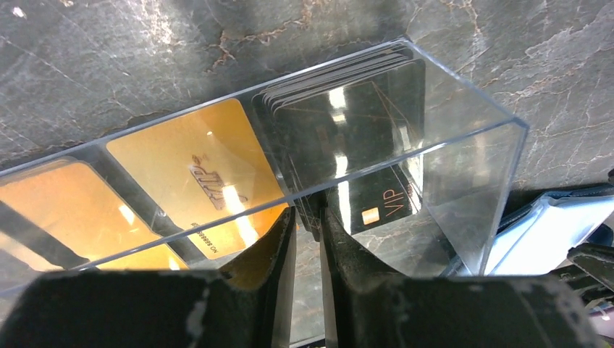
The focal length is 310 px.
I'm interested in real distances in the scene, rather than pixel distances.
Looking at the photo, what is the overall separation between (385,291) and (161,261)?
157 mm

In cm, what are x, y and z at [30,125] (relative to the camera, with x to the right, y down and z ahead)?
(-10.2, -1.8, 11.2)

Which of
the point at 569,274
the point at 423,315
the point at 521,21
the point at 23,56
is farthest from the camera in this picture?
the point at 569,274

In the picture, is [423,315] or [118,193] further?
[118,193]

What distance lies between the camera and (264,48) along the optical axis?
112 millimetres

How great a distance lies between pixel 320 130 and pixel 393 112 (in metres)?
0.033

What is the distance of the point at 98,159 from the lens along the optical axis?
123mm

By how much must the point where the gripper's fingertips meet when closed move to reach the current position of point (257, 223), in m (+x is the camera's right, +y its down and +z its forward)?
(-0.026, 0.006, 0.011)

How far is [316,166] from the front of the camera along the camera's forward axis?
0.136 meters

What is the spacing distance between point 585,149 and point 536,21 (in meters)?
0.112

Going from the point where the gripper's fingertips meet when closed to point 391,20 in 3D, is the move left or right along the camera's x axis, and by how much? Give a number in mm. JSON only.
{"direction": "right", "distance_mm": 31}

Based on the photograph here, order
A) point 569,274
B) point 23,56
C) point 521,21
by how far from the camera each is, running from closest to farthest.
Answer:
point 23,56 < point 521,21 < point 569,274

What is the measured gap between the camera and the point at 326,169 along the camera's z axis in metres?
0.137

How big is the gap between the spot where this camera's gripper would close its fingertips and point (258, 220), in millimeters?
27

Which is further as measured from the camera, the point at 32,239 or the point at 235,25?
the point at 32,239

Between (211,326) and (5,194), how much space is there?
0.471ft

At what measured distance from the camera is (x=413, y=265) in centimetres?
24.5

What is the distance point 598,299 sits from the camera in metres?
0.374

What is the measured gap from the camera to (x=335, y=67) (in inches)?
4.78

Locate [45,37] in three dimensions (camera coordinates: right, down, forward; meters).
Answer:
(-0.082, -0.042, 0.096)

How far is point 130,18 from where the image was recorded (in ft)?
0.319

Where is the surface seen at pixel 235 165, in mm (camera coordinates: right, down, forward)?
(-32, -4, 132)

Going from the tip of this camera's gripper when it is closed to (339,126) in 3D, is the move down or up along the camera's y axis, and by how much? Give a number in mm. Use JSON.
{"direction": "up", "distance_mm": 39}

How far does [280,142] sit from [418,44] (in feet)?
0.221

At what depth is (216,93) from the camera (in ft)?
0.391

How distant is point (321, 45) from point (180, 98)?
5.6 centimetres
